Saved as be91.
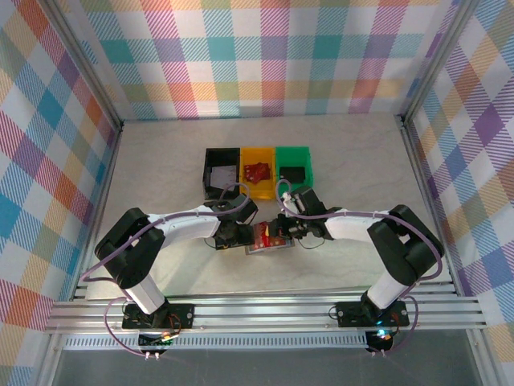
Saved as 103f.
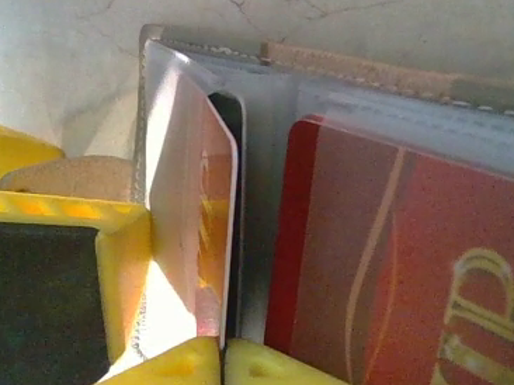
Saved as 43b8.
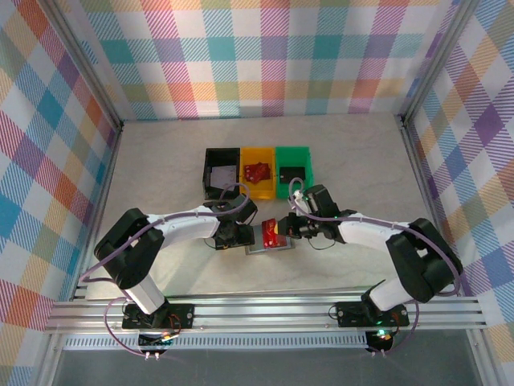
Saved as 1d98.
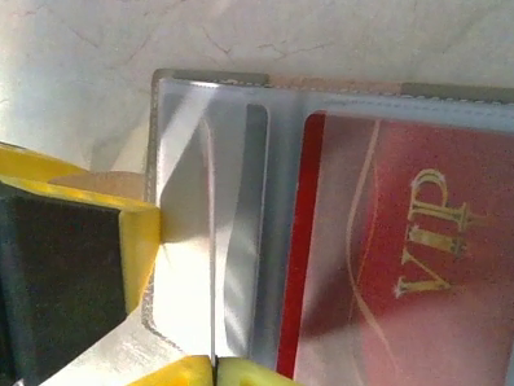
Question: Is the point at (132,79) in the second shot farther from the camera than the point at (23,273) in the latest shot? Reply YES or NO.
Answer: YES

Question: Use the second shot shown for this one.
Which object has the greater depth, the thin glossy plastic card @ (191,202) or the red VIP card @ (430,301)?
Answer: The thin glossy plastic card

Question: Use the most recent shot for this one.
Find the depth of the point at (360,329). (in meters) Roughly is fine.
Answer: 0.13 metres

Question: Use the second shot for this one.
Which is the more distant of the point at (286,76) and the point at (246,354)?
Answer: The point at (286,76)

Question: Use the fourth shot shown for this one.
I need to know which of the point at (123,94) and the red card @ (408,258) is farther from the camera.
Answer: The point at (123,94)

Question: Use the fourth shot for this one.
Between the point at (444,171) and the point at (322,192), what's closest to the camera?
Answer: The point at (444,171)

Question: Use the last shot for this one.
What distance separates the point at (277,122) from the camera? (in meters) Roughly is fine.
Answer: 0.14 metres

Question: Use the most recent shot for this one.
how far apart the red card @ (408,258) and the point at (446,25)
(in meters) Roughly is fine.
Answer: 0.05 metres

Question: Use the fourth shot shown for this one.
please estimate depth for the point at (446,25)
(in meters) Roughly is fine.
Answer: 0.12 metres

